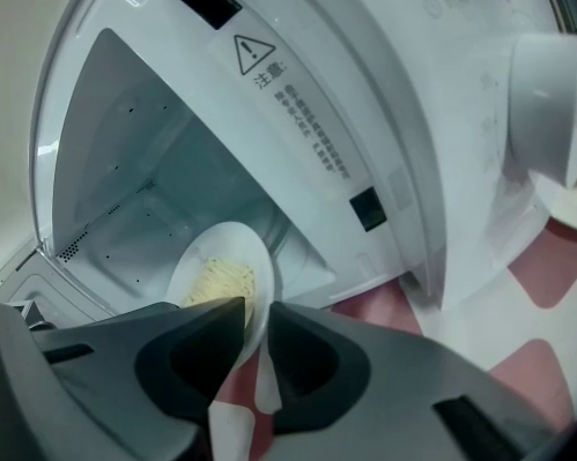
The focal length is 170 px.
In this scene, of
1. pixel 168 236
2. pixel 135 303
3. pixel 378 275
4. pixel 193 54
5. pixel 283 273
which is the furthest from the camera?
pixel 168 236

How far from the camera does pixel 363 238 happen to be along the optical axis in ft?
0.284

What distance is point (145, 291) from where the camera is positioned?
0.729 feet

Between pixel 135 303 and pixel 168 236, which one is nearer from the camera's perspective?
pixel 135 303

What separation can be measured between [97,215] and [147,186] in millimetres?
137

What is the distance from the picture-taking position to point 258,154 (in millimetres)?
58

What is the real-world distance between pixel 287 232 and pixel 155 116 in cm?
21.8

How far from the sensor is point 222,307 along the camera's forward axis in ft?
0.296

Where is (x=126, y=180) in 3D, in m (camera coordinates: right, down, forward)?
(-0.269, -0.078, 0.207)

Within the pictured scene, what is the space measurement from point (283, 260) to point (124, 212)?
1.004 feet

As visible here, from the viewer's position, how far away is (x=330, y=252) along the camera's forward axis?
9.1 centimetres

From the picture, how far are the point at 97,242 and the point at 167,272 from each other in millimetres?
132

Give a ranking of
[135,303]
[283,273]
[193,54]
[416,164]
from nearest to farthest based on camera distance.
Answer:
[193,54]
[416,164]
[283,273]
[135,303]

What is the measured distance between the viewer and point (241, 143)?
0.181 feet

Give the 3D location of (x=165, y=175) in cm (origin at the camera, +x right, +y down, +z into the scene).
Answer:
(-25.7, -11.4, 29.9)

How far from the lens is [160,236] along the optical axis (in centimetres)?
29.6

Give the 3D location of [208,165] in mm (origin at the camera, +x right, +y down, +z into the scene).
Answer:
(-152, -124, 295)

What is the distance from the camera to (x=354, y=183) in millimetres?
67

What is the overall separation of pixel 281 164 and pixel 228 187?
0.298 m

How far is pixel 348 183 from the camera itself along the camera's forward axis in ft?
0.221

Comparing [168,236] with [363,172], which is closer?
[363,172]

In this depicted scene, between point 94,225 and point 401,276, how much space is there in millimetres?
380

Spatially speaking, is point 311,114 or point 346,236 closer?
point 311,114
